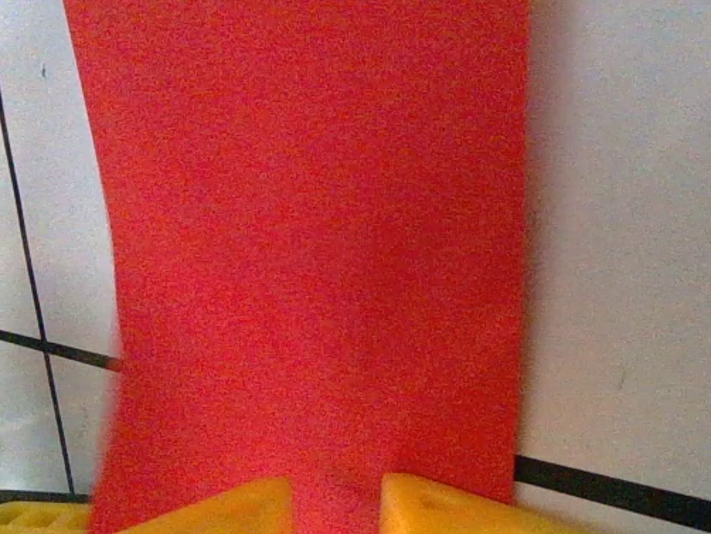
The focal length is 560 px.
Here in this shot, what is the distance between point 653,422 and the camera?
66mm

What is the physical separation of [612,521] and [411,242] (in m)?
0.044

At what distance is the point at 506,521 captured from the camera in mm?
71

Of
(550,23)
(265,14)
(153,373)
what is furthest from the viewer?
(153,373)

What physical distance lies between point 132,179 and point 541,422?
91 mm

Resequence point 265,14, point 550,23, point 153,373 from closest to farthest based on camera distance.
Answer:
point 550,23 < point 265,14 < point 153,373

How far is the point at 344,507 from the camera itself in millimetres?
94

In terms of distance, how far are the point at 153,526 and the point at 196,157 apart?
0.063 m

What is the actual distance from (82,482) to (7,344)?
0.057 m

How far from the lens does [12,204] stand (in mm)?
164

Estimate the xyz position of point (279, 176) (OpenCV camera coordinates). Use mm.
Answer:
(-12, -15, 91)

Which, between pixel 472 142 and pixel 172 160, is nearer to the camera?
pixel 472 142

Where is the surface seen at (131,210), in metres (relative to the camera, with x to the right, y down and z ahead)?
(-0.048, -0.012, 0.118)

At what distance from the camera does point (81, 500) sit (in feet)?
0.493

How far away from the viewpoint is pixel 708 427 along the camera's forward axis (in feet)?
0.206

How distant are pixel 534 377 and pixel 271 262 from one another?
0.046 meters

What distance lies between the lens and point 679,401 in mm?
64

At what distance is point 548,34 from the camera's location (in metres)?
0.067

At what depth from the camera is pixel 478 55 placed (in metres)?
0.070

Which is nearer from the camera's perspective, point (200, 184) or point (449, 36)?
point (449, 36)

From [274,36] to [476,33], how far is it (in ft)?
0.108

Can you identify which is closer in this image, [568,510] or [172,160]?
[568,510]

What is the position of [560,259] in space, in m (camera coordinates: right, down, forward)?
(0.025, -0.001, 0.070)
